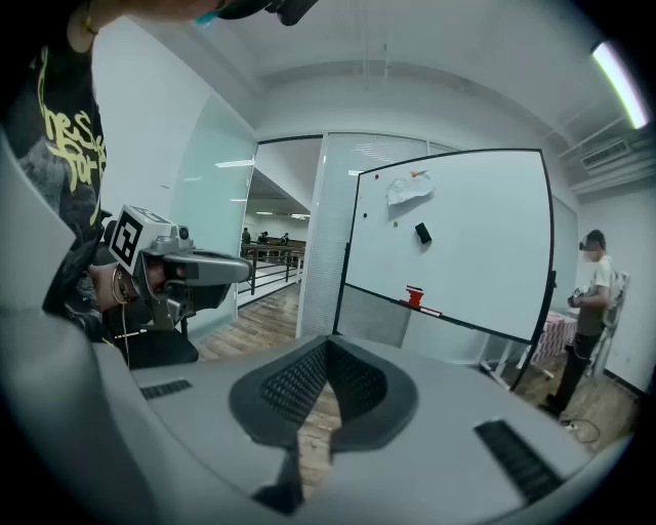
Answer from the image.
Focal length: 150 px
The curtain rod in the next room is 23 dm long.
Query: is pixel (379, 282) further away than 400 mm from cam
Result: yes
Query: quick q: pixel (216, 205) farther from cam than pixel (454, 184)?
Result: yes
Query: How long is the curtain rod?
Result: 23 dm
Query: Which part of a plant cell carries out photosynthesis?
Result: The chloroplast
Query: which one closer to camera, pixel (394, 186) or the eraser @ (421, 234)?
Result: the eraser @ (421, 234)
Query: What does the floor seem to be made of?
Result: The floor seems to be made of wood or wood-look planks.
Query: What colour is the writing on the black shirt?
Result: Yellow
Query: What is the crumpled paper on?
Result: The crumpled paper is on the whiteboard.
